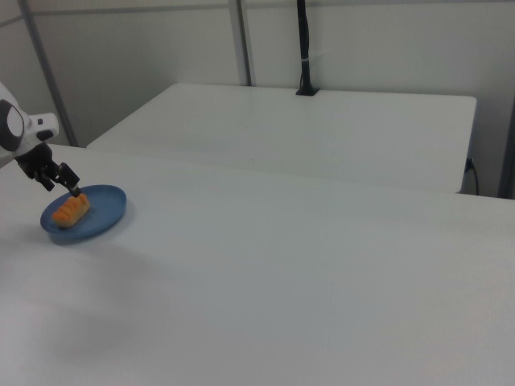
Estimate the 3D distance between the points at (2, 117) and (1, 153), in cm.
7.0
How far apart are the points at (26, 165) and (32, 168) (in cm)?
1.4
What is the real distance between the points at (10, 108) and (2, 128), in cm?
5.7
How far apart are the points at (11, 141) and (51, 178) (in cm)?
20.5
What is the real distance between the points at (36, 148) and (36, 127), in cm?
5.4
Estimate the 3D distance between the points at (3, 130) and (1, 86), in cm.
12.0
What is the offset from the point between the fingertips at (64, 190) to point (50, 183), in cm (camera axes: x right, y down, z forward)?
-4.1, -1.8, 1.1
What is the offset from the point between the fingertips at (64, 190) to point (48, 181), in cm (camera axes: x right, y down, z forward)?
-4.3, -2.4, 0.6
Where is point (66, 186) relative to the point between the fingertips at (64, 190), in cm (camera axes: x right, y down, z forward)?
2.8, -1.1, -6.2
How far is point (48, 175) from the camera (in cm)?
113.8
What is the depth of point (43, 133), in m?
1.06
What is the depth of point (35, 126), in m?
1.06
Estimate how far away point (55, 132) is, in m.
1.07
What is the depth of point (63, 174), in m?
1.12
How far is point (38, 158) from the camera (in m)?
1.09
